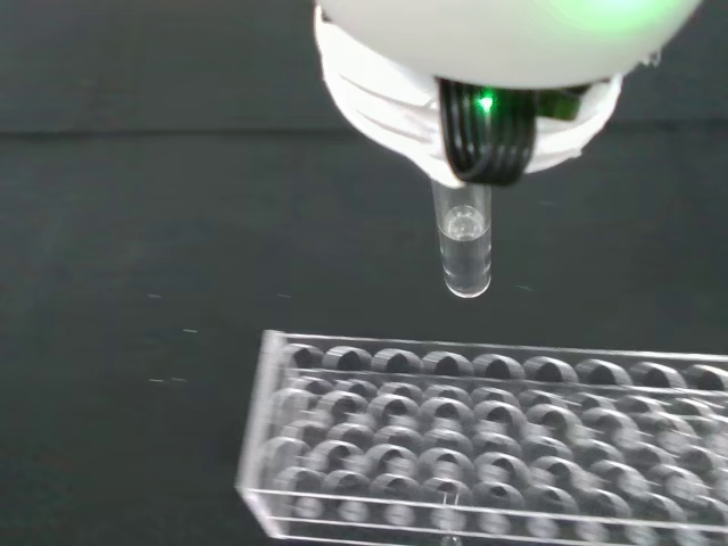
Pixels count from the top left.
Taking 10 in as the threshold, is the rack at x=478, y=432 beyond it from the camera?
yes
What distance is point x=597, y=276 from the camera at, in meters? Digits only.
0.508
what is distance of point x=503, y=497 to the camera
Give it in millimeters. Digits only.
414
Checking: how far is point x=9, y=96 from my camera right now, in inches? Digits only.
26.4
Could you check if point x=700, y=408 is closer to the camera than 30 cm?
no
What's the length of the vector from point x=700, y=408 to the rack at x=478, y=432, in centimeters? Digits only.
13.9
